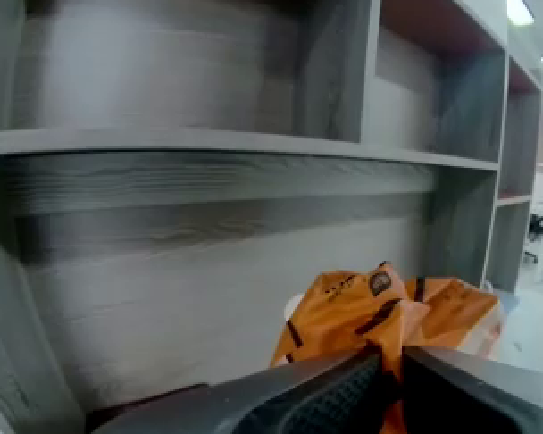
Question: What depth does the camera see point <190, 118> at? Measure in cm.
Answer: Looks like 29.0 cm.

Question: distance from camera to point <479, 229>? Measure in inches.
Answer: That's 14.7 in.

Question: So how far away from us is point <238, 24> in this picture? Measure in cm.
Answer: I'd say 28.4 cm.

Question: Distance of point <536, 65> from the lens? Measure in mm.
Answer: Approximately 2319 mm.

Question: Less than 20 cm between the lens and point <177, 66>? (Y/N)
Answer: N

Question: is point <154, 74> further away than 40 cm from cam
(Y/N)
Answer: N

